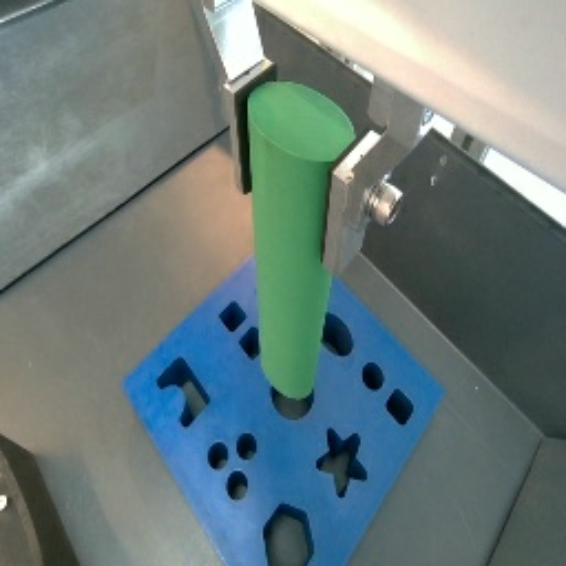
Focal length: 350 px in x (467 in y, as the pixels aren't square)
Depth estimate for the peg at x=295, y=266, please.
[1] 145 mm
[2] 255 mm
[1]
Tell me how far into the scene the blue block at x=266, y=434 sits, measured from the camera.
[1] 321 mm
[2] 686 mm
[1]
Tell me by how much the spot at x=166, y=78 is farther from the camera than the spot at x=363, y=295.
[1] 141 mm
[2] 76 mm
[2]
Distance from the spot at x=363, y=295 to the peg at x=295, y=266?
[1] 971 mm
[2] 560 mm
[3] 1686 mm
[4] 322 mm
[4]
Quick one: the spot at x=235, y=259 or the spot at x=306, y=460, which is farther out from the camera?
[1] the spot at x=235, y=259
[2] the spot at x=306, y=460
[1]
